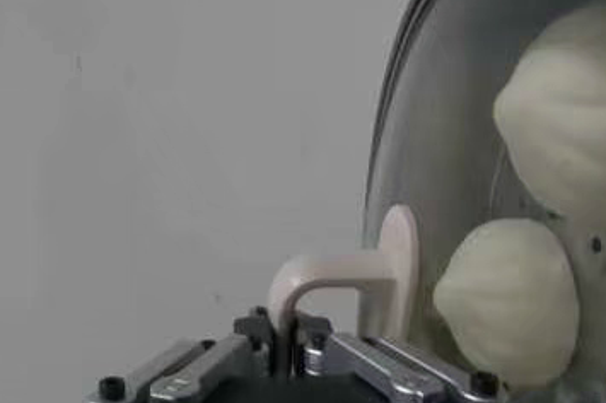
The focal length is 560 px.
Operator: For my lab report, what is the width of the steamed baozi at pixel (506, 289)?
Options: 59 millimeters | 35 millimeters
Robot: 59 millimeters
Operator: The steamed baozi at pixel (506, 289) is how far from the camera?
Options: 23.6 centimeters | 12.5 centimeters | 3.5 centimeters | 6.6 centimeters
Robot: 23.6 centimeters
